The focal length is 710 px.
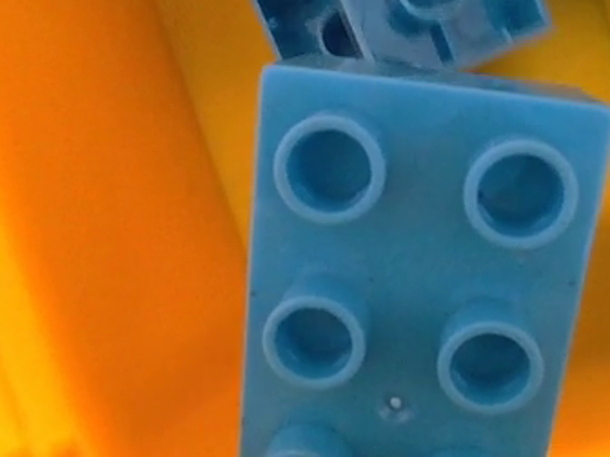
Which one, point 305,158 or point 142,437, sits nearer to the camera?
point 305,158

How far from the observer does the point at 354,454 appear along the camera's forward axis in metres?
0.076

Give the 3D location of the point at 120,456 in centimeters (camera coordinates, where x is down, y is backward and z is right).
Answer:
(3.5, -11.3, -2.8)

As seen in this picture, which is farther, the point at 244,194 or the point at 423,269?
the point at 244,194

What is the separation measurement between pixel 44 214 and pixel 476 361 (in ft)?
0.246

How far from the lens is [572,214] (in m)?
0.063

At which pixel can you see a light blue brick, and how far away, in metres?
(405, 354), 0.072 metres

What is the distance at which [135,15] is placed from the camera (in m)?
0.164

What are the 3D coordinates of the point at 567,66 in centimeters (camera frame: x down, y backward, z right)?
(-3.6, -15.3, 5.8)

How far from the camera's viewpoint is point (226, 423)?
14.3 cm

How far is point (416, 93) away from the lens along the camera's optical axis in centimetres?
6.6

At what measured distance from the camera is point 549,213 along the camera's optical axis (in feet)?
0.212

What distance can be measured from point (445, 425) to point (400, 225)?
0.022 metres

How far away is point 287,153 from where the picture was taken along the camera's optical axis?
0.066 m

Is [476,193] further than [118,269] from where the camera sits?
No

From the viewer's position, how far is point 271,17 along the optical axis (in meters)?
0.141
